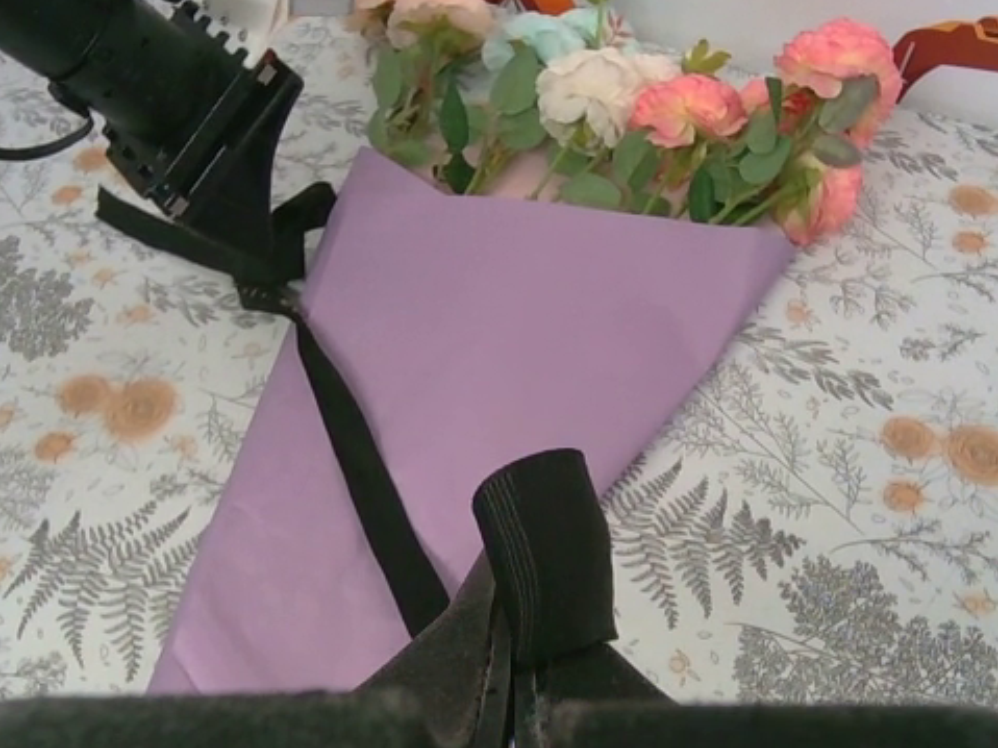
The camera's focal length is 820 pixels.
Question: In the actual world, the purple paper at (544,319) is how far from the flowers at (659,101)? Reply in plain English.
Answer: The segment joining the purple paper and the flowers has a length of 173 millimetres.

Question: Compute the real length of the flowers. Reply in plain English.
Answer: The estimated length of the flowers is 69 millimetres.

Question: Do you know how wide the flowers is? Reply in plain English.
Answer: The flowers have a width of 41 millimetres.

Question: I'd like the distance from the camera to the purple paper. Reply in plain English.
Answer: The purple paper has a depth from the camera of 491 millimetres.

